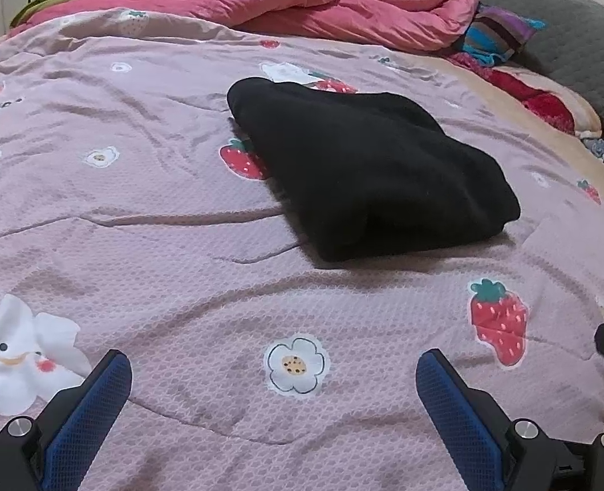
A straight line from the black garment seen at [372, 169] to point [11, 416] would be 25 cm long.
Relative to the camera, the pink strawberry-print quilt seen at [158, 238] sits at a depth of 22 cm.
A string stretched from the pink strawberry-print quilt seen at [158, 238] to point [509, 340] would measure 25 cm.
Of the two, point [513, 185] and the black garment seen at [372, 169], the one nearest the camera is the black garment seen at [372, 169].
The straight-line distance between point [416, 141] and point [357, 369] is 20 cm.
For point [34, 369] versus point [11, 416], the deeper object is point [34, 369].
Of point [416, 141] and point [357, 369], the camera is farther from point [416, 141].
